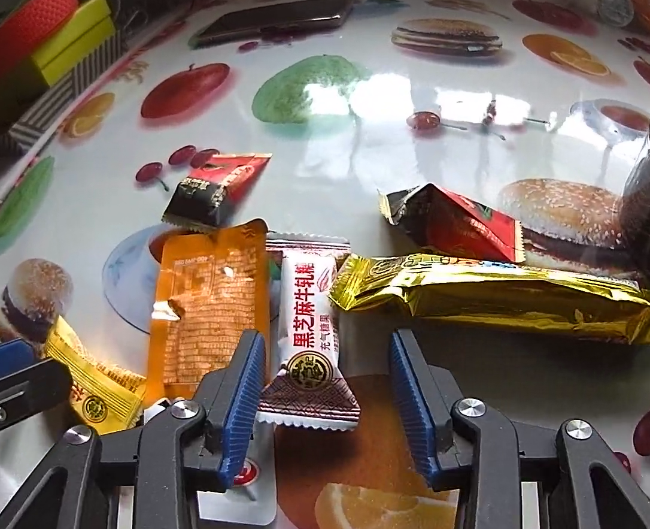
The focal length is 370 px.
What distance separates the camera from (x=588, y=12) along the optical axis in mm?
262

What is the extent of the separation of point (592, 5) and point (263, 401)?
1.583ft

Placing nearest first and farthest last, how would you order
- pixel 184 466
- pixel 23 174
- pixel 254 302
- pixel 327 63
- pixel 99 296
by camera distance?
pixel 184 466
pixel 254 302
pixel 99 296
pixel 327 63
pixel 23 174

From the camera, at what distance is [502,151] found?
0.172m

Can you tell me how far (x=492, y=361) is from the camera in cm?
11.9

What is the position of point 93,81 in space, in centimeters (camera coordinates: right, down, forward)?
(-30.6, -23.6, 37.1)

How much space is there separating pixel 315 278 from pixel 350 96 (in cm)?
14.4

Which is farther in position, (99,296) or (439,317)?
(99,296)

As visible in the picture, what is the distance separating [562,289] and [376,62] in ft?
0.689

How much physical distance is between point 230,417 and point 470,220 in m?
0.105

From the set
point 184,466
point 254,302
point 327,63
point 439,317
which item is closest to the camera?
point 184,466

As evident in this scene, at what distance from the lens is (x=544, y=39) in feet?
0.770

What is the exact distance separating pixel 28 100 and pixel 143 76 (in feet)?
0.616

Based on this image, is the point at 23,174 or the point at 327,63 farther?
the point at 23,174

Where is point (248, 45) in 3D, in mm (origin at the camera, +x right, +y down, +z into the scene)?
(-72, -205, 298)

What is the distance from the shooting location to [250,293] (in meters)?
0.144

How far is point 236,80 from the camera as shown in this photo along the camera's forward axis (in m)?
0.258

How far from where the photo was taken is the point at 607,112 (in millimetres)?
177

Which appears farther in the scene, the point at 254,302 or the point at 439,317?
the point at 254,302

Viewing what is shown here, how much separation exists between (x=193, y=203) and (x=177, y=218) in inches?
0.46

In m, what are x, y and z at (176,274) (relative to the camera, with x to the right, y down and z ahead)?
(-0.066, 0.005, 0.156)

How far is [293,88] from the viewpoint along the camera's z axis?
23.5cm

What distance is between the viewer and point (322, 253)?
5.51 inches
